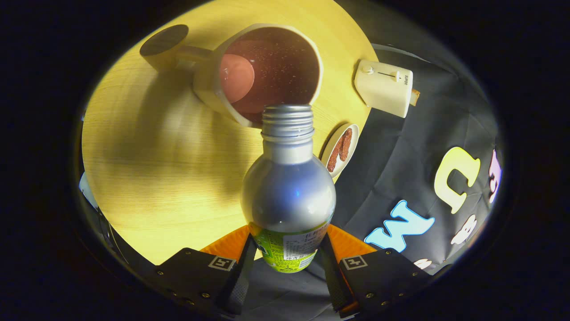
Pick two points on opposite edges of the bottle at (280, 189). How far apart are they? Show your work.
Real span ≈ 5.6 cm
Edge pixels: (241, 201), (330, 174)
Apparent span = √((330 - 241)² + (201 - 174)²) = 93 px
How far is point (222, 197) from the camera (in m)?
0.258
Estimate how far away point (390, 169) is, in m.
0.553
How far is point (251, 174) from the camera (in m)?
0.083
